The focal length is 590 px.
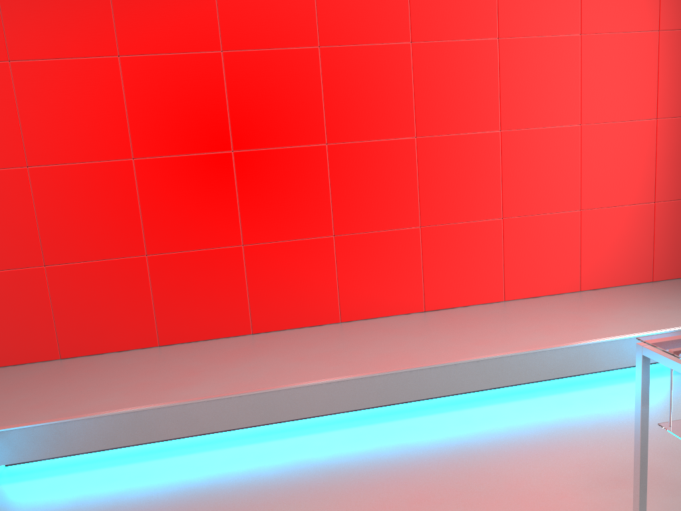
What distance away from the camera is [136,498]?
2.22 meters

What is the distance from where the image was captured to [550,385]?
291 centimetres

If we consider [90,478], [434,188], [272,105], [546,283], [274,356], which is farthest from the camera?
[546,283]

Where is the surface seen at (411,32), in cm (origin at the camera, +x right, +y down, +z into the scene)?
(38, -119, 315)

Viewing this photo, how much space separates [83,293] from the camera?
3053 millimetres

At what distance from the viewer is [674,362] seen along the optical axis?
56.3 inches

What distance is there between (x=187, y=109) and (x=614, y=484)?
2508 mm

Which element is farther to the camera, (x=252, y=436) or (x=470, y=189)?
(x=470, y=189)

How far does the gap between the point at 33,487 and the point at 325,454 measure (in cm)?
117

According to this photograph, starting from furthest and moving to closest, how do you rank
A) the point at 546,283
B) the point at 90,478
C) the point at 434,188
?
the point at 546,283
the point at 434,188
the point at 90,478

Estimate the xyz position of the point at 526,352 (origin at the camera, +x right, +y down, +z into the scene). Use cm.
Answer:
(85, 44, 270)

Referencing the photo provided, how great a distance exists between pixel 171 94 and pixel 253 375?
1.46 m

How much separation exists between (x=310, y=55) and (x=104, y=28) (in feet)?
3.32

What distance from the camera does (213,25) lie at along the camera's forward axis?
2953 mm

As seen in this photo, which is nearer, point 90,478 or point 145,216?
point 90,478

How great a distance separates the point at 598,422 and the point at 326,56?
7.17 feet

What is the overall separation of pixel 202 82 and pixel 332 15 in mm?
757

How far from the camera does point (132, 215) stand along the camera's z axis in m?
3.03

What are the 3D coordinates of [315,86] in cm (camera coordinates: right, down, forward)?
(-13, -89, 310)

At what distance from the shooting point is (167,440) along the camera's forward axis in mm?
2647

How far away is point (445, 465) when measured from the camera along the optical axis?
228cm

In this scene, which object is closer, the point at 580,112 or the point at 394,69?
the point at 394,69

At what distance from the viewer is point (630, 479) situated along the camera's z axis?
2.10 metres
